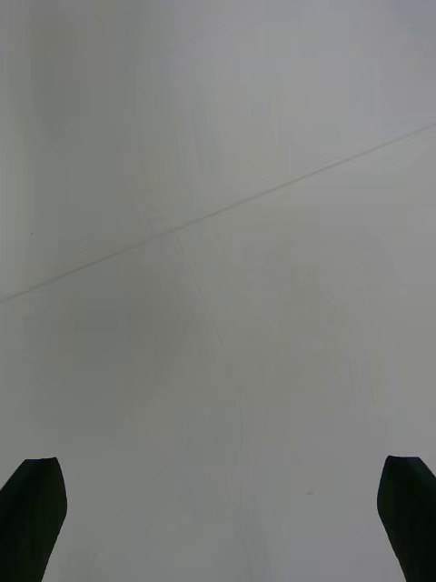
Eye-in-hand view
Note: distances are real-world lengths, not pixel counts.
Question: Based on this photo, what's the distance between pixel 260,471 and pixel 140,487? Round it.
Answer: 8 cm.

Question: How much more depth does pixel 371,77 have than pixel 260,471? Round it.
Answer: 6 cm.

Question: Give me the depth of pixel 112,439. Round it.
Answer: 25 cm.

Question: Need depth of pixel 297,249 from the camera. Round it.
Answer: 26 cm.

